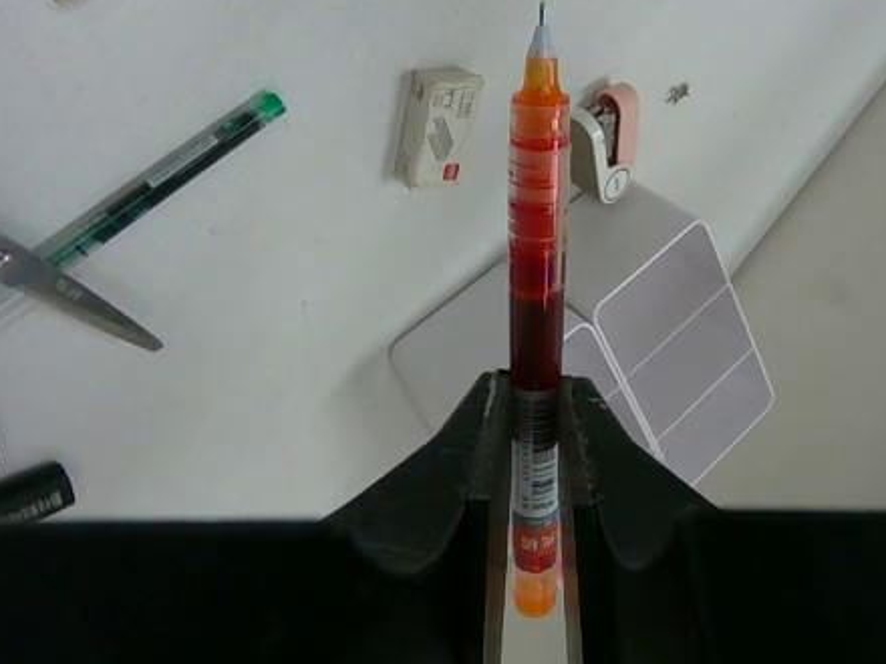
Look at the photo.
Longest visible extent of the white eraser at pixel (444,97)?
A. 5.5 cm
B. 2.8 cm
A
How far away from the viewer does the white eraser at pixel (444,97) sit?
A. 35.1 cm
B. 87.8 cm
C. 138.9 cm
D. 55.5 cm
A
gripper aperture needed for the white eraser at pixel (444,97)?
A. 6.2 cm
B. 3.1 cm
B
